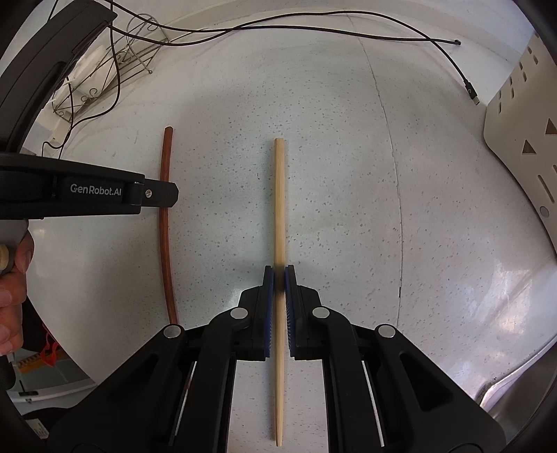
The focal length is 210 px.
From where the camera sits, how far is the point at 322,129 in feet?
0.491

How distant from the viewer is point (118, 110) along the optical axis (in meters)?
0.226

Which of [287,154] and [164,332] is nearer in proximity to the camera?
[164,332]

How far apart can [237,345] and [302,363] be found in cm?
8.0

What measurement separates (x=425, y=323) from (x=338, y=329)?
94 millimetres

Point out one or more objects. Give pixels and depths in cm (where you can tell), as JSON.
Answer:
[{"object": "pale bamboo chopstick", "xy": [279, 208], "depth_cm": 14.0}, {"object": "steel sink", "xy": [522, 390]}, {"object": "brown stick", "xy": [166, 223], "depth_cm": 16.0}]

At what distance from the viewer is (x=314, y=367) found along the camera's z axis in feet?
0.385

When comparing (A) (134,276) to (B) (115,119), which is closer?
(A) (134,276)

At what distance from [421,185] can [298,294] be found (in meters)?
0.115

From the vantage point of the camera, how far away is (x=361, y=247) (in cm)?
12.8

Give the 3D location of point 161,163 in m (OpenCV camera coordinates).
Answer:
(-0.108, -0.054, 0.175)

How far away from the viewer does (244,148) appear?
0.159 m

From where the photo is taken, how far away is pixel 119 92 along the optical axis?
0.215 metres

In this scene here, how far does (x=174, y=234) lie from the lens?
0.157 m

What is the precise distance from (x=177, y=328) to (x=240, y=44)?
0.952 ft

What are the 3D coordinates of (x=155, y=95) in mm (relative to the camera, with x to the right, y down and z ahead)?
(-156, -161, 207)

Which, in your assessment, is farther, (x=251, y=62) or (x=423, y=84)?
(x=251, y=62)

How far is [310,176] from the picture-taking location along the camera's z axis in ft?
0.473
